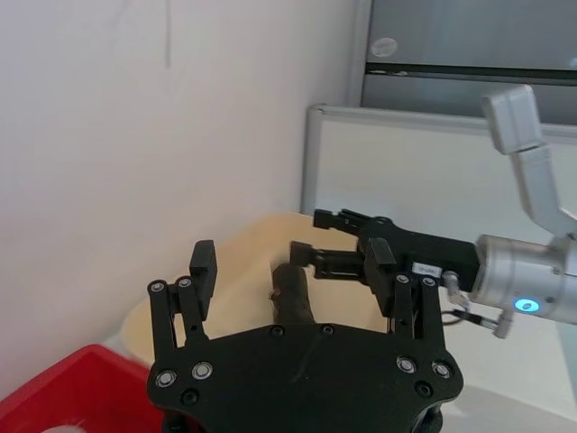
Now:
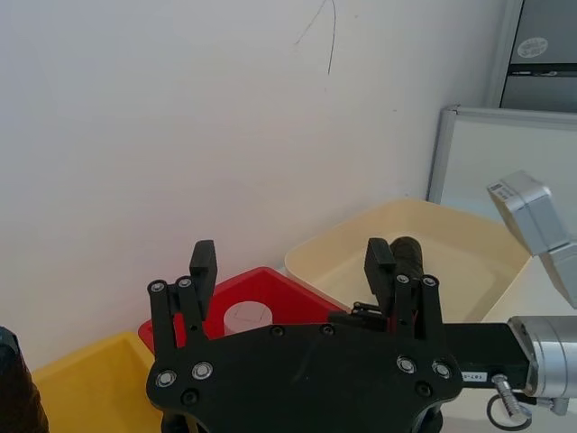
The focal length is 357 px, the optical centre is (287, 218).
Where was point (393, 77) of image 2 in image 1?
[252, 72]
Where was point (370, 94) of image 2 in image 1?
[225, 92]
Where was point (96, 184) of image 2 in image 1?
out of view
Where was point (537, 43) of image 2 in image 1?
[388, 43]
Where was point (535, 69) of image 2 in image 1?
[389, 69]
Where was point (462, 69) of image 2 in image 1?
[323, 66]
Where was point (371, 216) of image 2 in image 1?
[243, 236]
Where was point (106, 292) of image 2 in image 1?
out of view
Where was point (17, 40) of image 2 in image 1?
out of view
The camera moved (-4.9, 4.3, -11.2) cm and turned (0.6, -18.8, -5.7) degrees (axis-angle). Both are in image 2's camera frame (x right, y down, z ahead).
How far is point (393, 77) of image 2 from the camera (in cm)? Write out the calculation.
Match in image 1: (252, 72)
Lens distortion: small
Without the rotation = (252, 72) rotated by (-0.6, 18.8, 5.7) degrees = (386, 75)
Parallax in x = 386 - 393 = -7 px, too small to triangulate
Estimated depth: about 69.4 cm
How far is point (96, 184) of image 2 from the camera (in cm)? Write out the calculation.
Match in image 1: out of view, so can't triangulate
Estimated depth: about 37.2 cm
